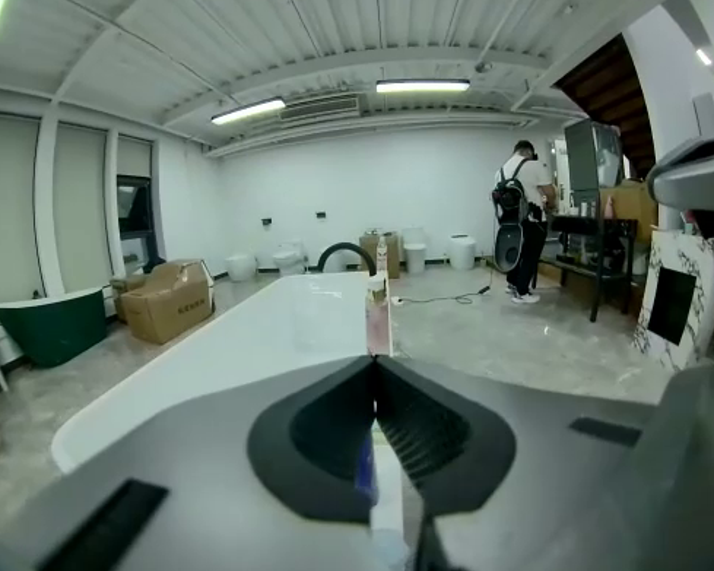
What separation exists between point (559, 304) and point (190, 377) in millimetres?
2779

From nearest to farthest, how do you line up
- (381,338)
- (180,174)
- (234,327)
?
(381,338), (234,327), (180,174)

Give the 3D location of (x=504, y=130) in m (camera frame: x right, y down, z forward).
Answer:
(2.693, -2.742, 2.891)

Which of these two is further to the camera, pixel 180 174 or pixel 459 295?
pixel 180 174

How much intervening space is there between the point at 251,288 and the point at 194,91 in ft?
9.798

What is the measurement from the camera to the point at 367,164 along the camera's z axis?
3435 mm

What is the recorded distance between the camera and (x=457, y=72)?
74.21 inches

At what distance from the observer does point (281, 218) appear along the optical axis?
3.906m

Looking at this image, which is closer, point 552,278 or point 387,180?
point 552,278

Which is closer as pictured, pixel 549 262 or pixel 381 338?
pixel 381 338

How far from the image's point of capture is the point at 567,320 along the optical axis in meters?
1.427

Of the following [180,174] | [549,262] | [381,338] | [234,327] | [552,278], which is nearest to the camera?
[381,338]

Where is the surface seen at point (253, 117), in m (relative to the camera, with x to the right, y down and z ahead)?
(-1.785, -2.722, 2.839)

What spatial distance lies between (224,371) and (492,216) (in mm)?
4272

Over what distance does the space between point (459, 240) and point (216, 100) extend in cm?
418.7

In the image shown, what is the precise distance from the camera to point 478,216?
11.405 feet

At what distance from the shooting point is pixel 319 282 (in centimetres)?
150.6

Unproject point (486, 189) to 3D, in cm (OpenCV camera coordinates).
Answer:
(232.2, -166.7, 329.3)

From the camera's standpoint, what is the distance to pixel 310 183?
3.647m

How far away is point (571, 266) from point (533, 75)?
2592 mm

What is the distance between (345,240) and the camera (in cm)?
390.7

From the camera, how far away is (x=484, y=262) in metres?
3.528

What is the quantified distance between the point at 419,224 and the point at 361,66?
2.595 meters
